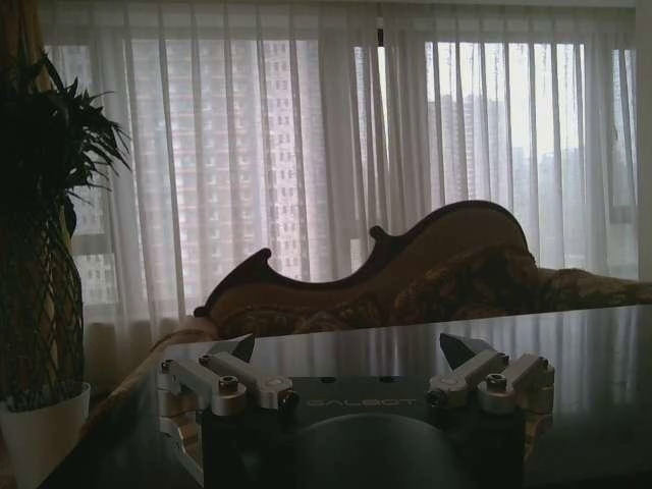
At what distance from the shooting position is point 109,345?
95.00 inches

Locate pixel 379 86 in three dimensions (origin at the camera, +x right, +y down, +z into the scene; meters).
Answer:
(0.337, -1.045, 2.576)

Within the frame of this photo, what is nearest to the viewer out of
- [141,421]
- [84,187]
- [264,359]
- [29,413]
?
[141,421]

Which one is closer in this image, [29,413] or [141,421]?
[141,421]

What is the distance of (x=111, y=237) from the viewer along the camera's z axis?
2.39 m

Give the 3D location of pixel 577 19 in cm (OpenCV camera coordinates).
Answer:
(171.9, -157.1, 273.7)

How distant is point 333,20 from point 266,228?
136.3 centimetres

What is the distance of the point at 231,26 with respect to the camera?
2.41 metres

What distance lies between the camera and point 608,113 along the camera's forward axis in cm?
281.2

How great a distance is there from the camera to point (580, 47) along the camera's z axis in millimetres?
2758

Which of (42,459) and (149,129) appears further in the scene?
(149,129)

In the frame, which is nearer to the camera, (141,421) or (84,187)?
(141,421)

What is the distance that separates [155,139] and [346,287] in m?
1.47

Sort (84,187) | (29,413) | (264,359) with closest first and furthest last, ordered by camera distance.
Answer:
(264,359) < (29,413) < (84,187)

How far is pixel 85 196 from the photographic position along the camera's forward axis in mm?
2364

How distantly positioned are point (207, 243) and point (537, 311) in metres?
1.81

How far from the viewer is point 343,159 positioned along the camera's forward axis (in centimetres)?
254.7

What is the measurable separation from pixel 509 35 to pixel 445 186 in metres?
1.12

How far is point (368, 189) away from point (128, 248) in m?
1.51

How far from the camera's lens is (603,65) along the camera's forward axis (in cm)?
278.5

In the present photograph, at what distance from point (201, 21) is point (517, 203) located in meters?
2.33

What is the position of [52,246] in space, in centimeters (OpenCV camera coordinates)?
(-117.0, -1.0, 169.8)

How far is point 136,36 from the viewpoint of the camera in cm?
234.0
